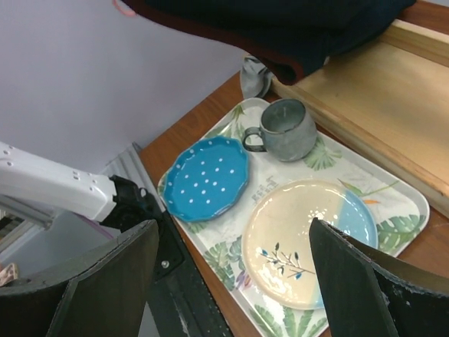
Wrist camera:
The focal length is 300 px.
Would moving the gripper 20 centimeters in its pointing direction leave it still before the mug? Answer yes or no. -> yes
